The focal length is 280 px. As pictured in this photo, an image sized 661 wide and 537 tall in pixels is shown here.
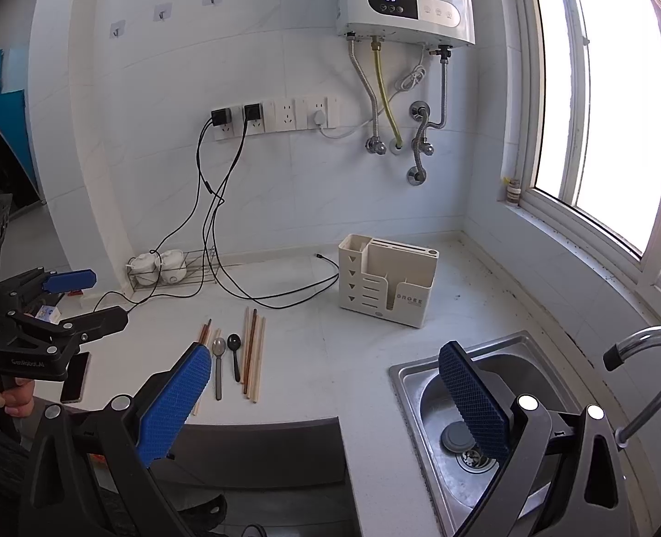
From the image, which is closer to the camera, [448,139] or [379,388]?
[379,388]

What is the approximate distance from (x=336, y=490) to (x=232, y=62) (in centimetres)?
148.9

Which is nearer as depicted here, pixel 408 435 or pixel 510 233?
pixel 408 435

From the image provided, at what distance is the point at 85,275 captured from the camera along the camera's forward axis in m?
0.199

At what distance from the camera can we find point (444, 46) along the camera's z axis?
550mm

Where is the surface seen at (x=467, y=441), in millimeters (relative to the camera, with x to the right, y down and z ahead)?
(311, 389, 498)

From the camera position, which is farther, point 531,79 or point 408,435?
point 531,79

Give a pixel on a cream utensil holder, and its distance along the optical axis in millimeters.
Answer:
(391, 282), 635 millimeters

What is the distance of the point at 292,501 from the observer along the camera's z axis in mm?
836

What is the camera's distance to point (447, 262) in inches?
33.77

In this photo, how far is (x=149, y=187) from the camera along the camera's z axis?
2.343ft

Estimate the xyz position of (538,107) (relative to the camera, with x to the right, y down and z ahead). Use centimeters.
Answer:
(58.8, -44.8, 53.4)

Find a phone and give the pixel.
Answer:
(75, 376)

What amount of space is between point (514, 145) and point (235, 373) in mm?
949

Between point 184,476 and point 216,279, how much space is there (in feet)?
2.404

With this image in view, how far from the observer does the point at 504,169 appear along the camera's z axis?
0.693 m

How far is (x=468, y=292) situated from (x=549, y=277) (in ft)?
0.791

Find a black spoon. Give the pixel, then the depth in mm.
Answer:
(234, 346), 584 mm

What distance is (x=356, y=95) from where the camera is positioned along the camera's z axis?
2.208 feet

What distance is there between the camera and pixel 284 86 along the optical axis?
63.3 cm
